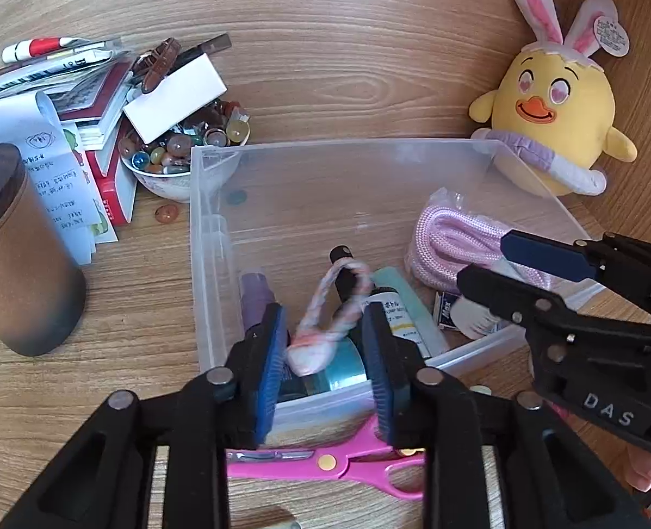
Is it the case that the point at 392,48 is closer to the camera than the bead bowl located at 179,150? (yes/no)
no
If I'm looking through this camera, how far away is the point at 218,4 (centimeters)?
I'd say 20.5 centimeters.
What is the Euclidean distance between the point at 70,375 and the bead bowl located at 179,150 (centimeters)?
~17.5 centimeters
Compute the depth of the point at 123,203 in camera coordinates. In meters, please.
It's roughly 0.219 meters from the lens.
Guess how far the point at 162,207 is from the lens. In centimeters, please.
The point at 162,207 sits about 25.2 centimeters away.
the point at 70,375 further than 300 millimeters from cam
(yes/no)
no
